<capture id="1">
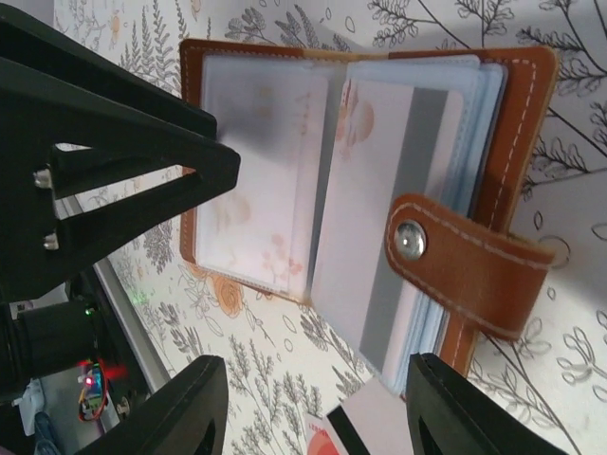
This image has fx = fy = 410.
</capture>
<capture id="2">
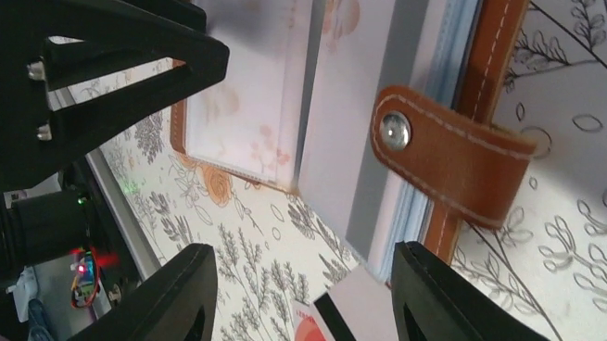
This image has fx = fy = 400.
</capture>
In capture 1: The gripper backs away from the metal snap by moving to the left.
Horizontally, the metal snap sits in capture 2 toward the right.
